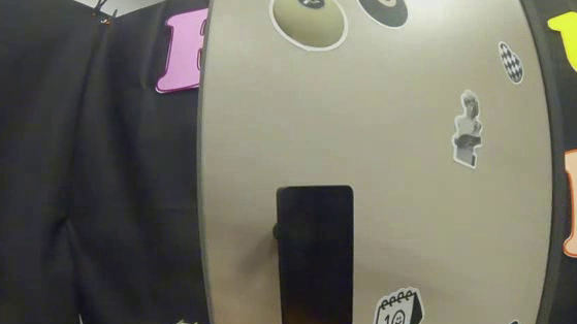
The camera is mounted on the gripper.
In this image, the depth of point (59, 301) is roughly 75.8 centimetres.
The distance from the camera to point (183, 179) is 83.9 centimetres.
Point (183, 179) and point (128, 292) are 41.9 centimetres apart.
Point (178, 263) and point (155, 46) sit about 73.3 centimetres from each other.
